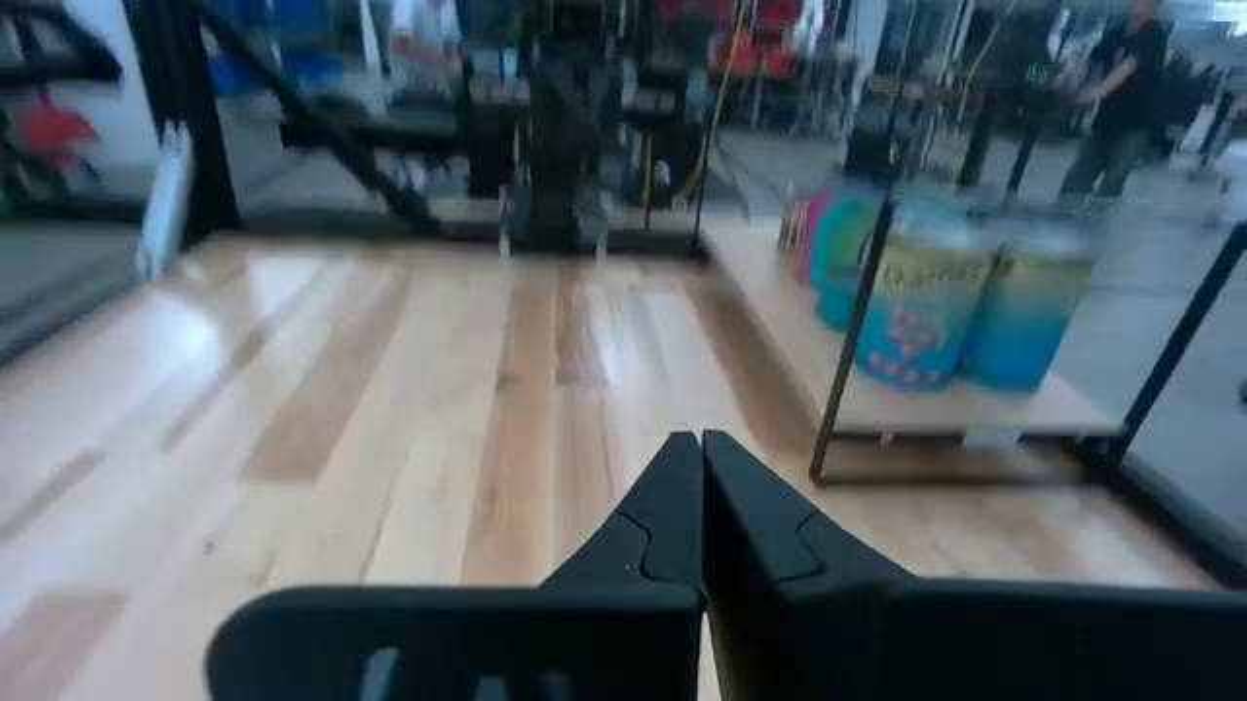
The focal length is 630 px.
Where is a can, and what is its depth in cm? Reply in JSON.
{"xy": [1037, 283], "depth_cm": 38.4}
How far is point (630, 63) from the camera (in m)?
0.541
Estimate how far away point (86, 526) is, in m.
0.309
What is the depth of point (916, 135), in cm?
437.9
